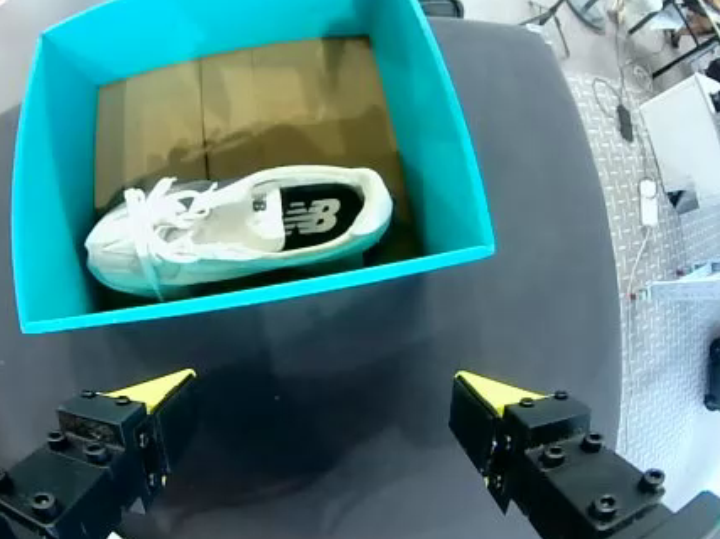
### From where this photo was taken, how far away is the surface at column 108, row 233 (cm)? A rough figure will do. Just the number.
26

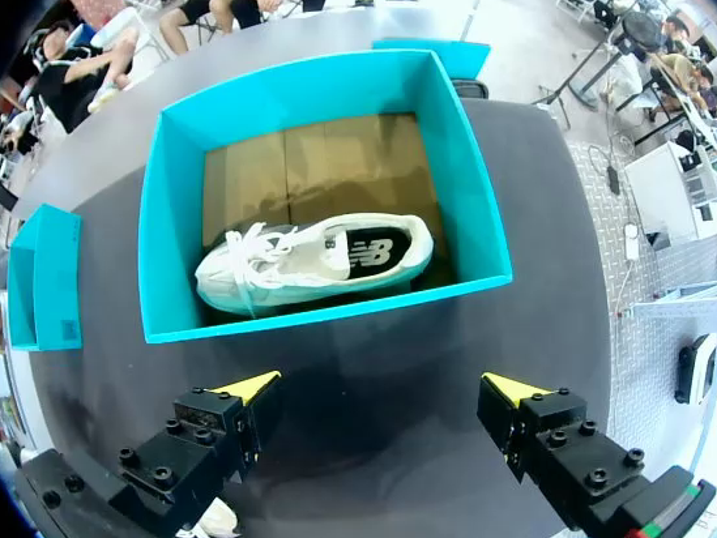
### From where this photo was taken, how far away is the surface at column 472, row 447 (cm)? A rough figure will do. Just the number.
32

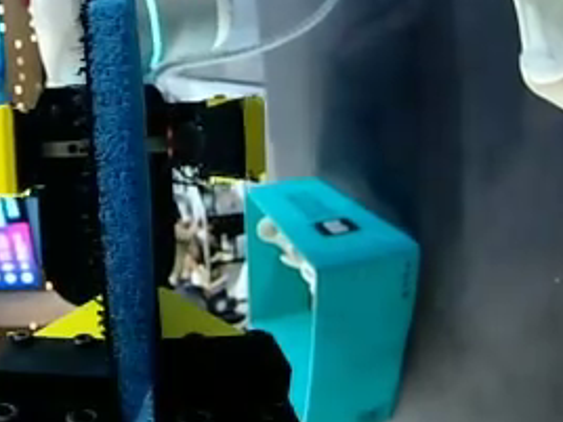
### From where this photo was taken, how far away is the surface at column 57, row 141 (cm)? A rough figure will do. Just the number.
17

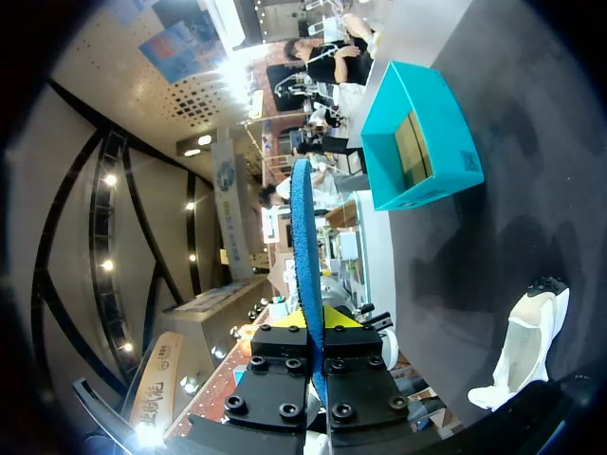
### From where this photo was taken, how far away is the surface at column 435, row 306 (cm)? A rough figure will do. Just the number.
51

